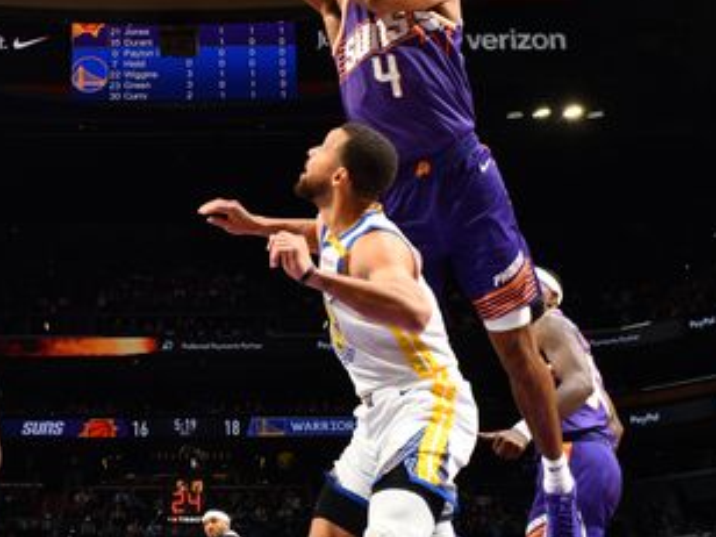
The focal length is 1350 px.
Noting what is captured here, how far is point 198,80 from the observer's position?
1908 cm

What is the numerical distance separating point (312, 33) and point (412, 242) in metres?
15.1

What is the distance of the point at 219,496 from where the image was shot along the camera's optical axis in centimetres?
3184

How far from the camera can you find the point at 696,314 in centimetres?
3141

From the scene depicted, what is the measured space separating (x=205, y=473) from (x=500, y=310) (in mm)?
29235

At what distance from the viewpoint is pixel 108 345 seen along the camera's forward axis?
3156 cm

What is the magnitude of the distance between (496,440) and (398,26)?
2045mm

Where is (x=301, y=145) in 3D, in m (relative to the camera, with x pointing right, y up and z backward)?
(-1.27, 2.71, -29.83)

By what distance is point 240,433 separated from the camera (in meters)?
31.2

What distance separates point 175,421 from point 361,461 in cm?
2726

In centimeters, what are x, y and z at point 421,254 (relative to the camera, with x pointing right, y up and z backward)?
(24, 5, -530)

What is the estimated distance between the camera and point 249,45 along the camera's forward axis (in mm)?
19138

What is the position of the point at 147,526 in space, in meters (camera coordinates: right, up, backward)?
(-4.63, -5.67, -29.58)

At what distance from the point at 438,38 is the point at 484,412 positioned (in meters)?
27.2

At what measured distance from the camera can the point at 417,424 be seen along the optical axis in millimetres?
4568

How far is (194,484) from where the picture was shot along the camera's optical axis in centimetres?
2914

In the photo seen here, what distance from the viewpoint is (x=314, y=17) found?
20.1 meters
